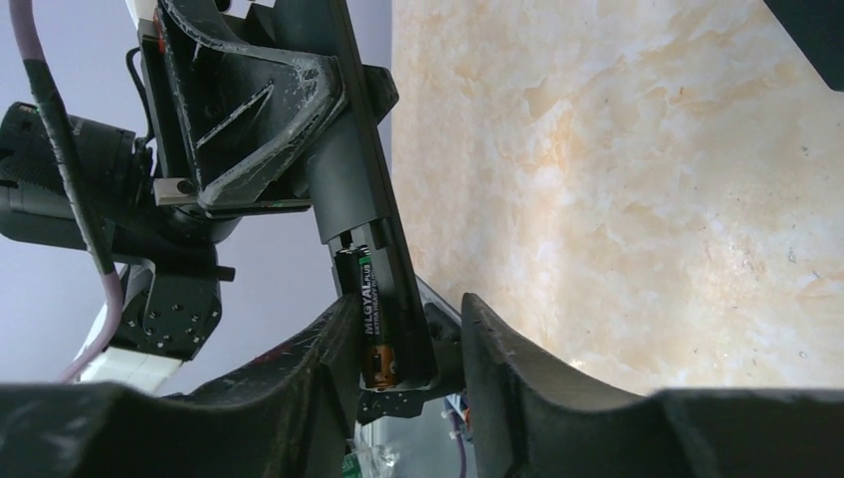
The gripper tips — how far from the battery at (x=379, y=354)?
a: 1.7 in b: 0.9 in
b
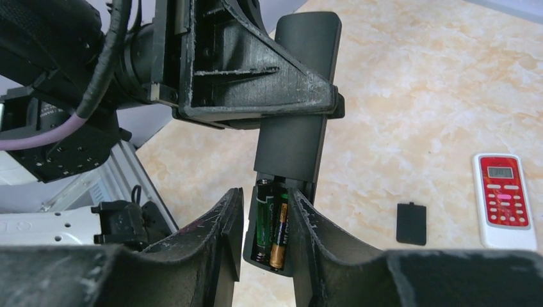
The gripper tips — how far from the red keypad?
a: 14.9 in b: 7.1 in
a
